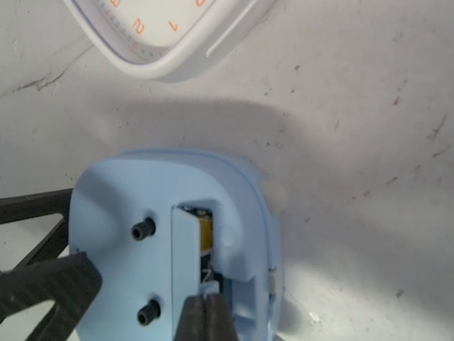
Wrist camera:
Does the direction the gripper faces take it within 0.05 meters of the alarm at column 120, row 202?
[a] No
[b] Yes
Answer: b
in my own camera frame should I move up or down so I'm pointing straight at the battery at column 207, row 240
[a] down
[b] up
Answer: b
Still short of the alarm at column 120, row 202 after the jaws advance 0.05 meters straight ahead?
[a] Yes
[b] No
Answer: b
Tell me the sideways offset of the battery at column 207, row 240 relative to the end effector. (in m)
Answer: right 0.001 meters
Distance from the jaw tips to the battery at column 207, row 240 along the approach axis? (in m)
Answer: 0.017 meters
